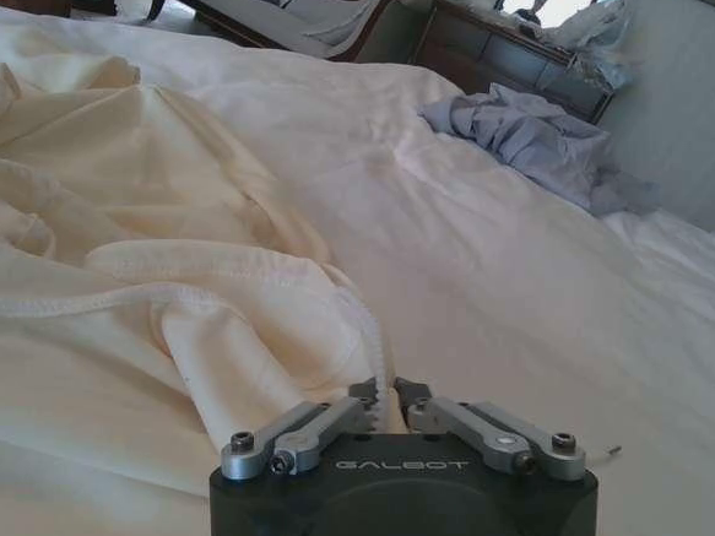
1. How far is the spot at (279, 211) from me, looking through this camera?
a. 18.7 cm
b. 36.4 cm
b
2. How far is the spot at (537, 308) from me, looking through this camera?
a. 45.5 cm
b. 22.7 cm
a
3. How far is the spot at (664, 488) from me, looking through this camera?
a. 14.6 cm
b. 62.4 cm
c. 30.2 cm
c
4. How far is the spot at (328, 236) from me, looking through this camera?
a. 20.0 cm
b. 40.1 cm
b
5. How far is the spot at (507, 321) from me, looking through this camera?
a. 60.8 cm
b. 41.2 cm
b
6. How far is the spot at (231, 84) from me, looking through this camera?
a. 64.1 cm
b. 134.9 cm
a
